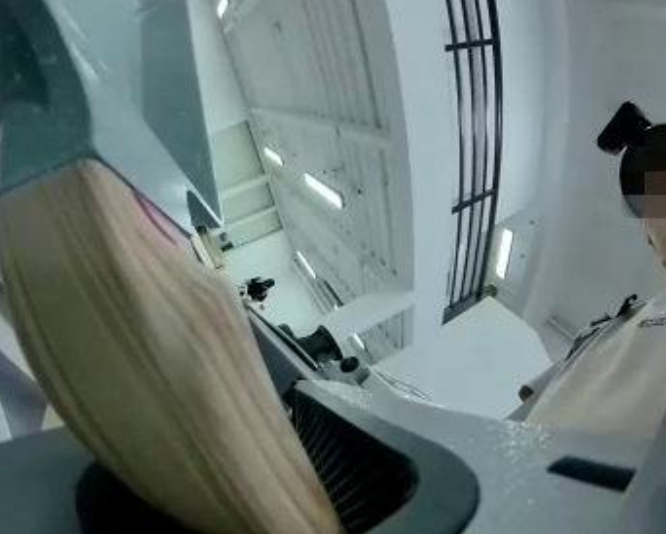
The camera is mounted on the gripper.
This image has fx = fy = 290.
> Roughly how far is the point at (452, 330) from the point at (481, 283) in the actual scene?
A. 3.5 ft B. 6.2 ft C. 10.9 ft D. 1.9 ft
D
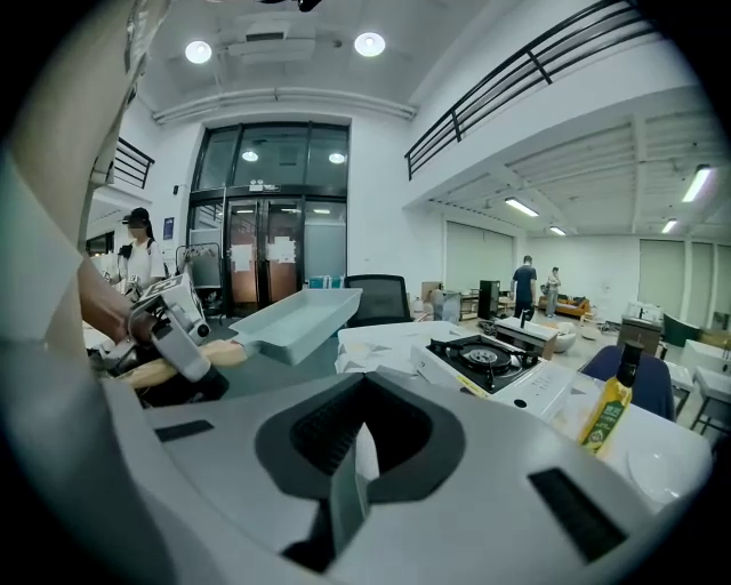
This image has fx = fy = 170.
> Roughly how far is the point at (316, 273) from the point at (491, 151) in the actual scene?
A. 4.3 ft B. 8.6 ft
B
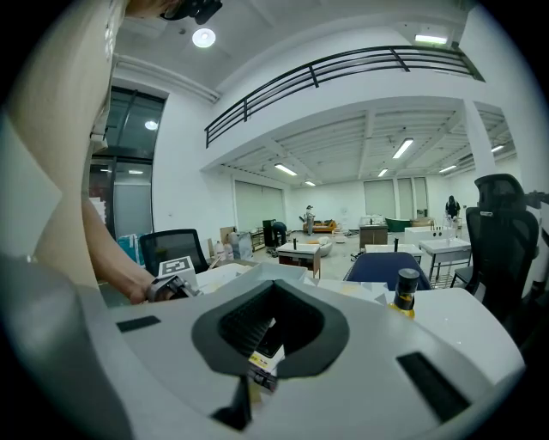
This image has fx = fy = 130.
> Roughly how far is the point at (274, 238) from the point at (165, 192) in the actual scene?
A. 9.1 ft B. 13.4 ft
A
